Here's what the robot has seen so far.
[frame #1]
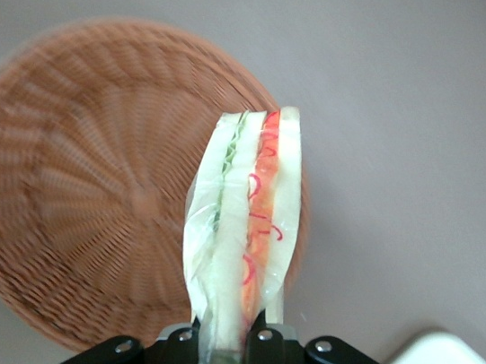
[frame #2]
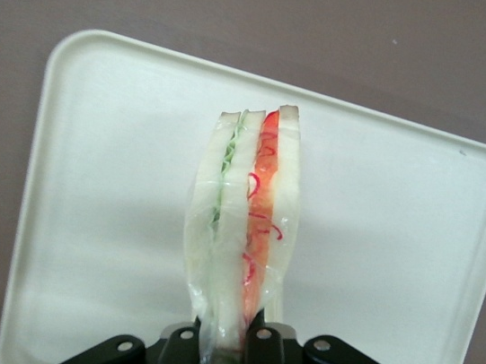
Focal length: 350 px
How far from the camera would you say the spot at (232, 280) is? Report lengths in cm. about 12.5 centimetres
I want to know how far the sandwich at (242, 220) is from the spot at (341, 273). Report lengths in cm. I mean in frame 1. about 24.4 centimetres
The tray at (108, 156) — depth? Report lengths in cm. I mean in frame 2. about 26.0 centimetres
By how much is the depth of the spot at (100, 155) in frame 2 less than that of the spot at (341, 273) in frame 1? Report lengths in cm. 8.8 centimetres
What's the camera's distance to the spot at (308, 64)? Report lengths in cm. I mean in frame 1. about 31.8 centimetres
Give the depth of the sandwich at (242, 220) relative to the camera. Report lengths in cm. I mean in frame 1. about 13.8 centimetres
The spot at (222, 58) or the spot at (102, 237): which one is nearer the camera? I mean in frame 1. the spot at (222, 58)
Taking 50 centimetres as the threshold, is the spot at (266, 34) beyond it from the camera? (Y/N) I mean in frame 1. N
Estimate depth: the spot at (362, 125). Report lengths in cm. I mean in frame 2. about 27.9 centimetres
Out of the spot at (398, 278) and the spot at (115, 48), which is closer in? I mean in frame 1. the spot at (115, 48)
